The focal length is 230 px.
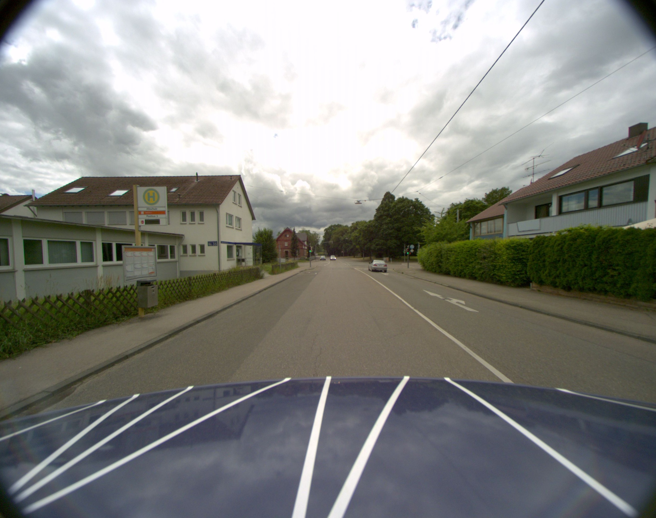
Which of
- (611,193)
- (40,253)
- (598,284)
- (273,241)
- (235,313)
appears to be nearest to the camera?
(235,313)

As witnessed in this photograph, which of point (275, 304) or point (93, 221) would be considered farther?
point (93, 221)

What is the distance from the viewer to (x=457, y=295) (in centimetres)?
1118

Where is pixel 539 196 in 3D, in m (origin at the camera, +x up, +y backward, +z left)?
(4.87, -17.23, -15.76)

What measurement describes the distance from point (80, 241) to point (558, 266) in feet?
78.5

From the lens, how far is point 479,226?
26.2 meters

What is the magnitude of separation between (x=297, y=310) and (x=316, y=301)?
1549 millimetres

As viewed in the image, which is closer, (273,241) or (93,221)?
(93,221)

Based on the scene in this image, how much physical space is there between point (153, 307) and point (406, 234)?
196ft

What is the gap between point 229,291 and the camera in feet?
38.1

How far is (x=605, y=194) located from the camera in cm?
1588

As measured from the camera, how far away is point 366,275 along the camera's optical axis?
20924 mm

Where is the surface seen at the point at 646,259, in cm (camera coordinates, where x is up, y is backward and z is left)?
(7, -671, -923)

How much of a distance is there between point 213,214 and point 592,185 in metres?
27.8

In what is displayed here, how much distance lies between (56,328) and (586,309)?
14.0m

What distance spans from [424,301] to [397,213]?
180 feet

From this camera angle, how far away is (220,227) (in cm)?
2161

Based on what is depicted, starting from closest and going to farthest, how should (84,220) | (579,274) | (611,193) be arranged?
(579,274)
(611,193)
(84,220)

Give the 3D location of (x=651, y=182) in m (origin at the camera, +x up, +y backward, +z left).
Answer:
(3.85, -11.30, -15.80)

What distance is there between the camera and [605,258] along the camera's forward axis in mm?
7712

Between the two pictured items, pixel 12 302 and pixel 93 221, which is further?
pixel 93 221

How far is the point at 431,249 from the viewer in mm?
23451

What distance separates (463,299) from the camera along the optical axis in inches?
389
